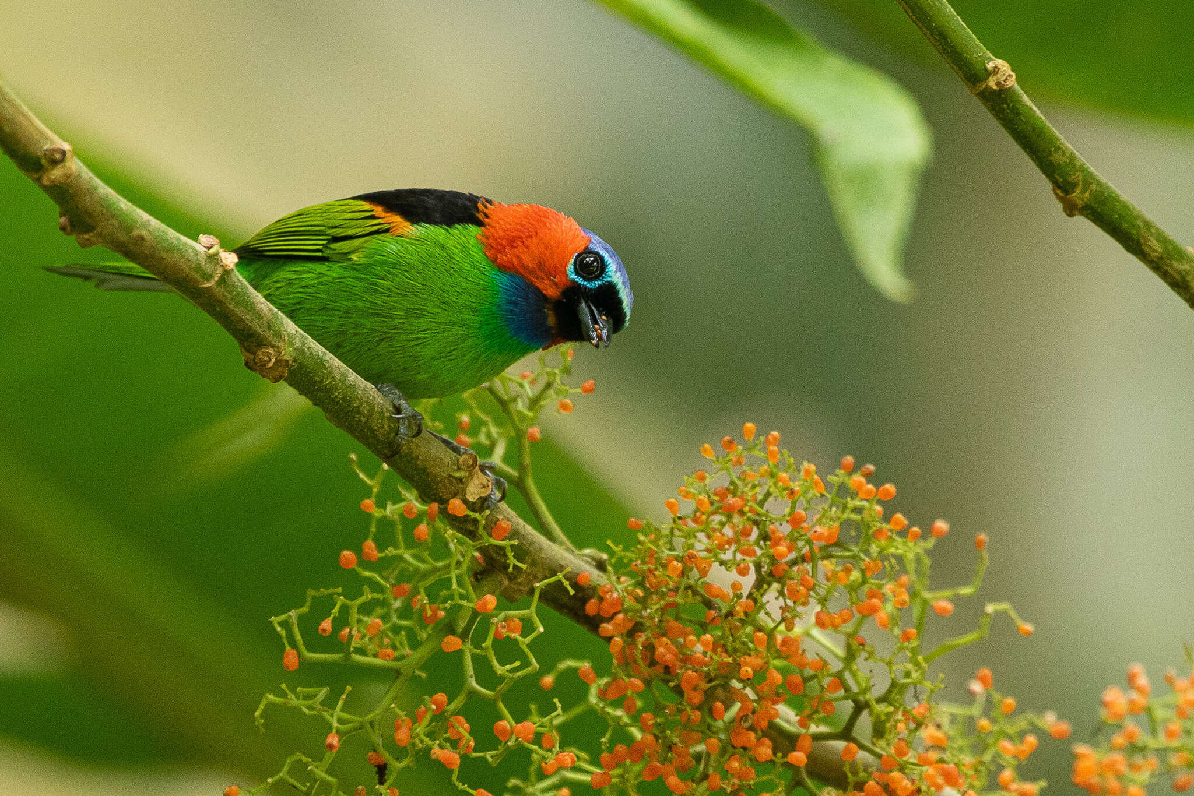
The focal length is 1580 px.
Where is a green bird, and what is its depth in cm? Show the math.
Position in the image: (425, 284)
Edge pixels: (53, 270), (631, 293)
Size in pixels = sqrt((631 - 53)**2 + (293 - 270)**2) = 578 px
Real size ~ 11.8 cm
Depth = focal length * real size / size in pixels = 1580 * 11.8 / 578 = 32.3 cm
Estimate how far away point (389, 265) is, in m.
0.325
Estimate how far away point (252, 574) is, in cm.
38.1
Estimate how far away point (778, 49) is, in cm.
35.5
